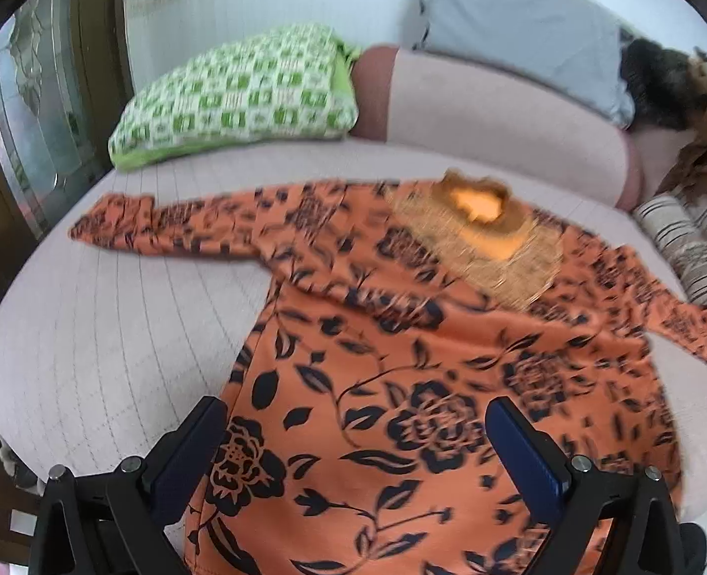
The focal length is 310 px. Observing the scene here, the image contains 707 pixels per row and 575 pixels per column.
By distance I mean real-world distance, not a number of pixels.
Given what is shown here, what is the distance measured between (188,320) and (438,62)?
68.1 cm

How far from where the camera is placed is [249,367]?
0.205 m

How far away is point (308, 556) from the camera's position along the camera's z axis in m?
0.126

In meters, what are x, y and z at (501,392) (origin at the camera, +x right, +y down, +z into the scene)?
(0.117, 0.081, 0.210)

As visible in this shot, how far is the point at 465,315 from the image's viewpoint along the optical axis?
24.2cm

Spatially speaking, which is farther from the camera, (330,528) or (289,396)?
(289,396)

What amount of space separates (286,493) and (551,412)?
8.41 inches

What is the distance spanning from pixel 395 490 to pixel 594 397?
211 mm

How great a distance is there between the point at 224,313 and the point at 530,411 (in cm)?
27.1

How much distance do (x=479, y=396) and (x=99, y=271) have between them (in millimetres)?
425

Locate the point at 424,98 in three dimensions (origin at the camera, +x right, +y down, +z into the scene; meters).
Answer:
(0.147, -0.400, 0.544)

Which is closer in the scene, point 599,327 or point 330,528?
point 330,528

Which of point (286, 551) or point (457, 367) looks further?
point (457, 367)

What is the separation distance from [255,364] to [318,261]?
0.371 ft

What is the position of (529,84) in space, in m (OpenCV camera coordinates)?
(0.412, -0.490, 0.513)

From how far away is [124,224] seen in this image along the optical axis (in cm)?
31.2

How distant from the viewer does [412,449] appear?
0.179 metres

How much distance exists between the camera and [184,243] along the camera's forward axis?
0.286 meters

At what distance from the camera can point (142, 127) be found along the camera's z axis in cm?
40.2

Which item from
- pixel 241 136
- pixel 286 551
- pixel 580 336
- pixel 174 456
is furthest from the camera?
pixel 241 136

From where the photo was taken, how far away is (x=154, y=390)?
19.2 cm

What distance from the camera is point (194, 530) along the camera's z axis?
12.5 centimetres

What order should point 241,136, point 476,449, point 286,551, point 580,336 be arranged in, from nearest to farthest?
point 286,551 → point 476,449 → point 580,336 → point 241,136
